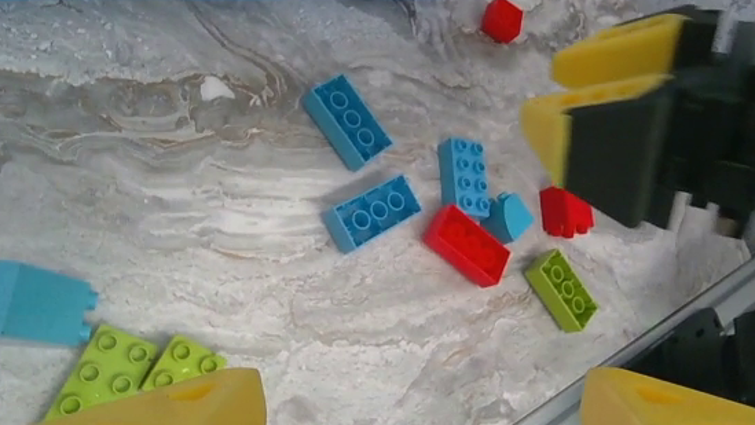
When the gripper slides sideways to push the longer lime brick at 565,297, which side of the gripper leads, left or right, from the camera's view?
right
To move the longer lime brick at 565,297 toward the middle of the image, do I slide it left or right?
left
